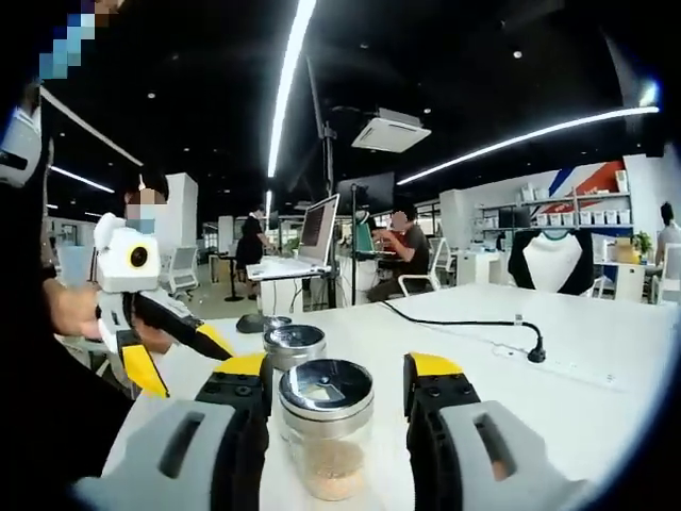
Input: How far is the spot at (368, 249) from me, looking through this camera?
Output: The depth is 196.0 cm.
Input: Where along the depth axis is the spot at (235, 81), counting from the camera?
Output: About 191.5 cm.
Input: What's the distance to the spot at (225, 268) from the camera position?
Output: Maybe 512.3 cm.
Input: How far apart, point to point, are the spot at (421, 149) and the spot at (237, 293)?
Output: Looks like 475.4 cm.
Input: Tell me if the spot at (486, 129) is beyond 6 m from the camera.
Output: No.
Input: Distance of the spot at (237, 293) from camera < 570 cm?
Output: Yes.
